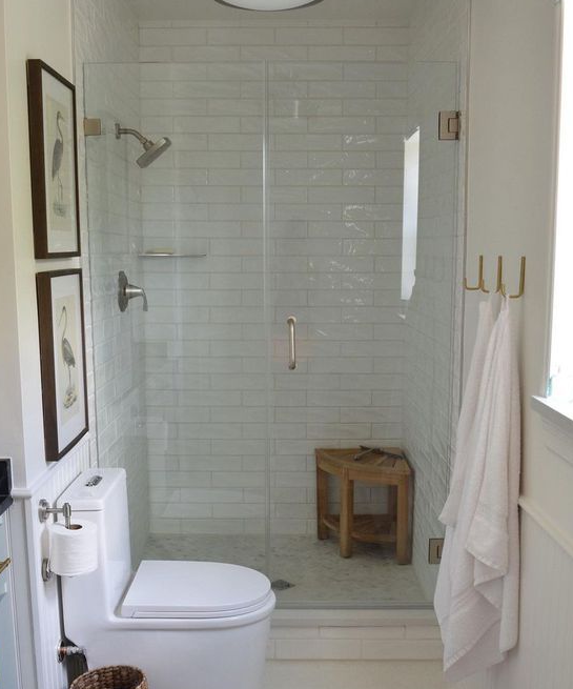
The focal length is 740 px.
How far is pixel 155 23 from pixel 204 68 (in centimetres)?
91

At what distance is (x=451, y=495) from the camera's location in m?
2.32

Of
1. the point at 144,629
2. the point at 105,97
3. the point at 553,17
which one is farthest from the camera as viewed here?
the point at 105,97

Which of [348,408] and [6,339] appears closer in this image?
[6,339]

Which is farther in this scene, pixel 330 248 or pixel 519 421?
pixel 330 248

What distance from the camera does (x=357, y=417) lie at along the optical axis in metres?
3.03

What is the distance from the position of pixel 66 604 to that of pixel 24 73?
5.20ft

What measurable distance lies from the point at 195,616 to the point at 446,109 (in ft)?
6.39

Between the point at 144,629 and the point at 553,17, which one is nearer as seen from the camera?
the point at 553,17

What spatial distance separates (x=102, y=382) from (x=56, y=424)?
582 mm

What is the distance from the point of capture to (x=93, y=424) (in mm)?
2747

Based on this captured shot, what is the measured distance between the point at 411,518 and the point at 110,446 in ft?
4.04

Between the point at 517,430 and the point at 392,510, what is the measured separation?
3.74 feet

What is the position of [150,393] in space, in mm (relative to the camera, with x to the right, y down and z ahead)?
(-551, 201, 3016)

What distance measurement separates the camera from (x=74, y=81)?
2.59 meters

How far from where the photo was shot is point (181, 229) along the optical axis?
2921 mm

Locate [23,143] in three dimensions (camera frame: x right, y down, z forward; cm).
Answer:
(-73, -56, 205)

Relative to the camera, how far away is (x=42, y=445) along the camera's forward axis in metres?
2.20

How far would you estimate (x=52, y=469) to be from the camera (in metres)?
2.25

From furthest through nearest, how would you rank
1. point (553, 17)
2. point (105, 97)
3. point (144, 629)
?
point (105, 97) > point (144, 629) > point (553, 17)

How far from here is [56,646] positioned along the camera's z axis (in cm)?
228

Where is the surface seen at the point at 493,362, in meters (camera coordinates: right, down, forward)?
(0.57, 0.05, 2.07)

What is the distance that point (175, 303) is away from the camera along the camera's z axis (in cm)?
296
